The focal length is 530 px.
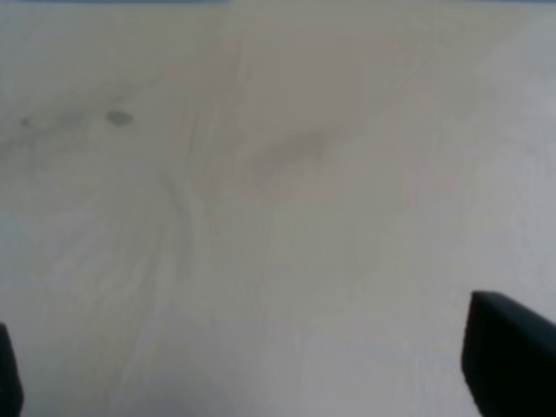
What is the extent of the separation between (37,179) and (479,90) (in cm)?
42.7

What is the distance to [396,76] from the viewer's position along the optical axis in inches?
21.60

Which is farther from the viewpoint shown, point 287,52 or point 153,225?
point 287,52

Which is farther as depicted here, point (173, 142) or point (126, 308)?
point (173, 142)

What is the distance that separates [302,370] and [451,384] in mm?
101

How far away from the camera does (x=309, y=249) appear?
431 mm

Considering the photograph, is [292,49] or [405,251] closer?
[405,251]

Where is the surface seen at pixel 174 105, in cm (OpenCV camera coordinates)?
(-10.8, -11.3, 53.1)

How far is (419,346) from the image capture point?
1.255 feet

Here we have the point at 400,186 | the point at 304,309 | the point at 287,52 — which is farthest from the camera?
the point at 287,52

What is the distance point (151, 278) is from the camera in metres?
0.419

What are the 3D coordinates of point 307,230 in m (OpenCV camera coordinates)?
(0.020, 0.009, 0.442)

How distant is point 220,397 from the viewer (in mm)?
364

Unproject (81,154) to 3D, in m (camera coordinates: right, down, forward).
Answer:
(-0.187, -0.061, 0.497)

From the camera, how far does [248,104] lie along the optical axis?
530 mm

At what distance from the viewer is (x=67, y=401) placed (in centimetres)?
36.5

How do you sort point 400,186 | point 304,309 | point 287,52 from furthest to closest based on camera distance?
point 287,52 > point 400,186 > point 304,309

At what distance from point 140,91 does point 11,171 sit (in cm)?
14.5

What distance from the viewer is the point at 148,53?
57.9 centimetres

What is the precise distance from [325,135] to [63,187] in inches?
9.47

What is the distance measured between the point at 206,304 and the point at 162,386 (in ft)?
0.218

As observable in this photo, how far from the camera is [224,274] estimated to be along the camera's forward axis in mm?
419

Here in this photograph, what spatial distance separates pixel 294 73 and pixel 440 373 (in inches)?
13.05
